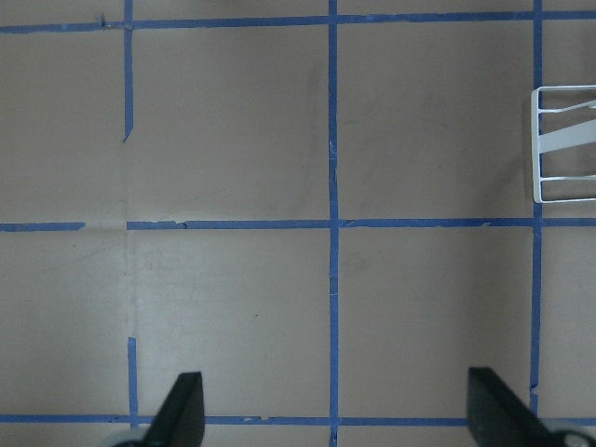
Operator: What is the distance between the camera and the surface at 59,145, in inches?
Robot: From the viewpoint of this photo, the surface at 59,145 is 20.7 inches away.
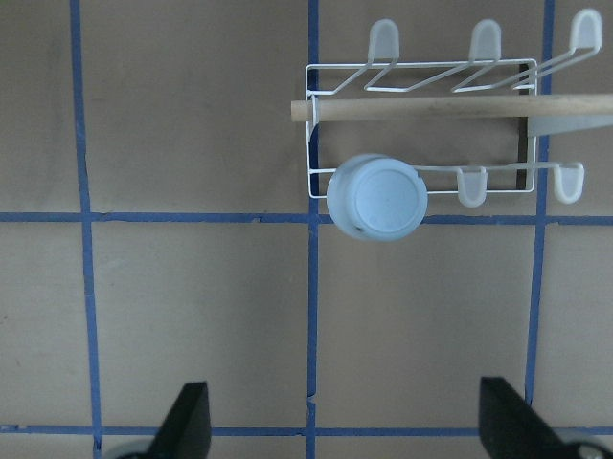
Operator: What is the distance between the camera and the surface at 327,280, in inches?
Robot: From the viewpoint of this photo, the surface at 327,280 is 18.8 inches away.
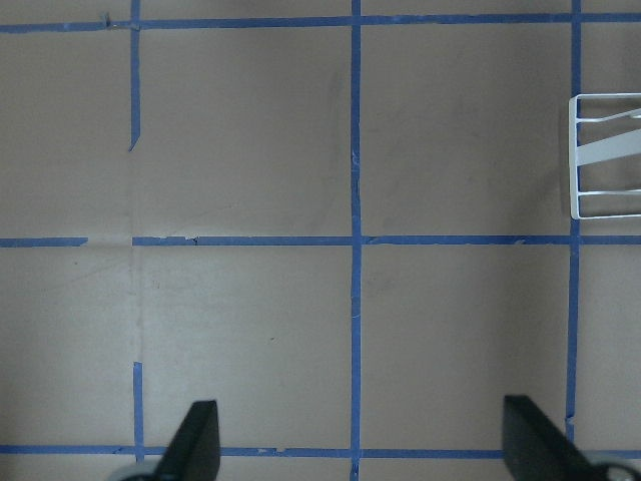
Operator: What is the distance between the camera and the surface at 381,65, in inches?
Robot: From the viewpoint of this photo, the surface at 381,65 is 20.0 inches away.
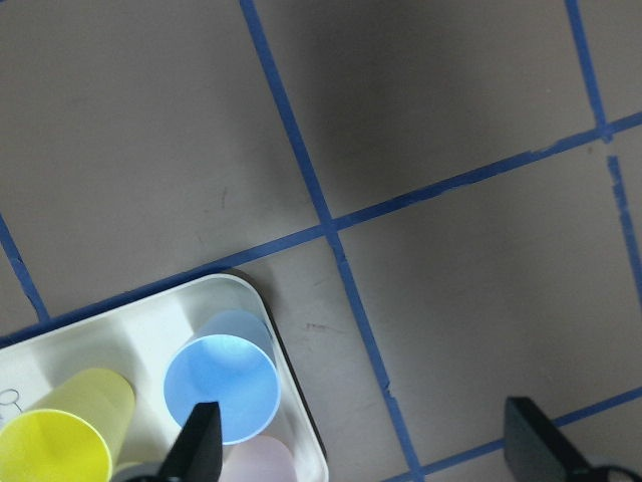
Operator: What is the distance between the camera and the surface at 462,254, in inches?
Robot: From the viewpoint of this photo, the surface at 462,254 is 15.4 inches away.
